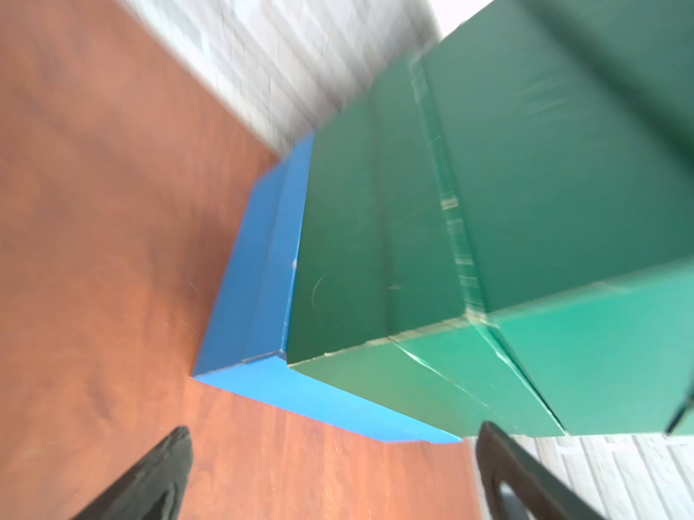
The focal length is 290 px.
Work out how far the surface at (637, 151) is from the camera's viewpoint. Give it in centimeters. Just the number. 11.5
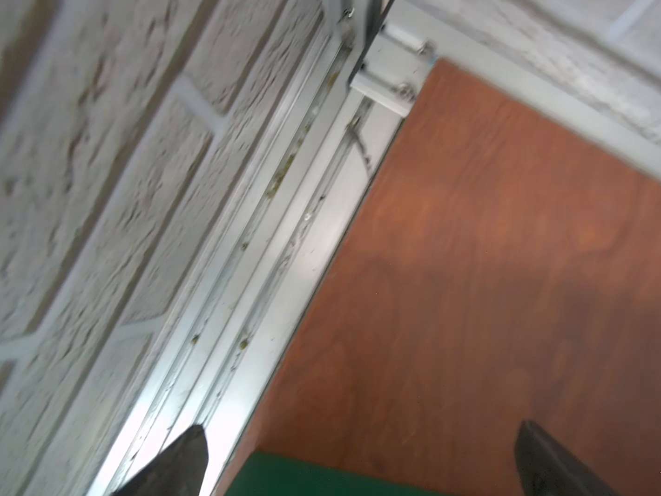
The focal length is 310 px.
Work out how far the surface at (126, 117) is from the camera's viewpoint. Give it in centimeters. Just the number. 12.1
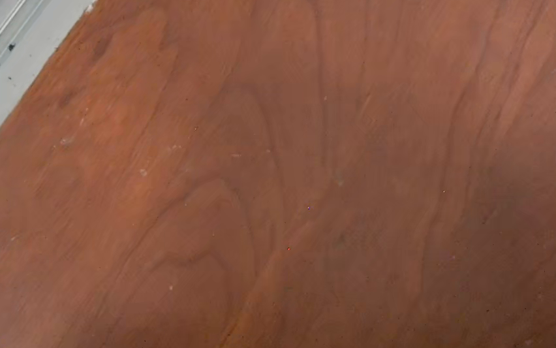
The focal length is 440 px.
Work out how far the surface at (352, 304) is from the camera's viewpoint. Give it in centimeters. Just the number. 19.5
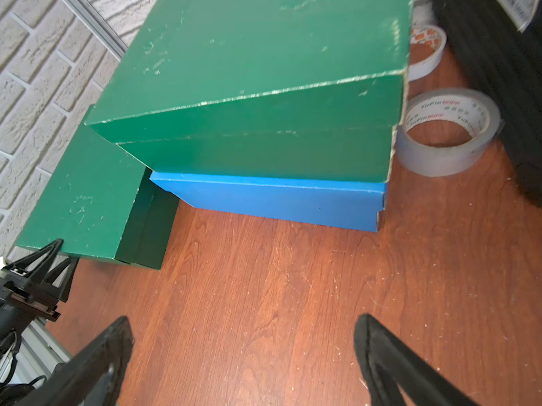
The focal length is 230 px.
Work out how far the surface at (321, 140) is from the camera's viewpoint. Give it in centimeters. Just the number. 18.8
